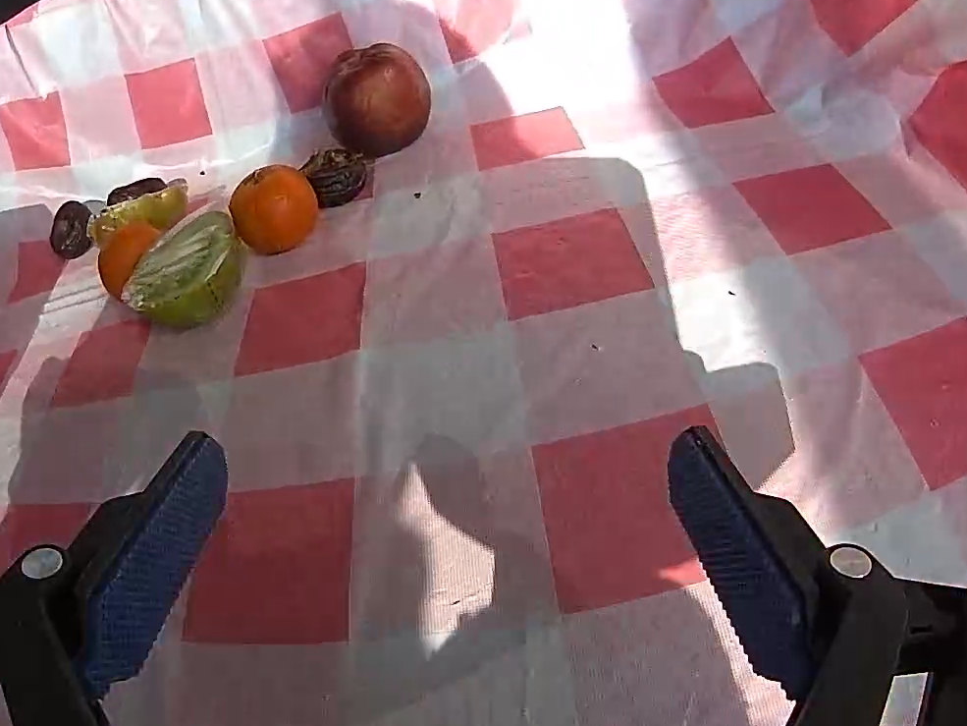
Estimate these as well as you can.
(1) Distance, the small dark wrinkled fruit near (68, 233) to the dark red apple near (379, 91), in centimetres? Answer in JSON.
Solution: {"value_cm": 22.9}
(2) the dark red apple near (379, 91), width
[centimetres] Answer in JSON.
Solution: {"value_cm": 6.0}
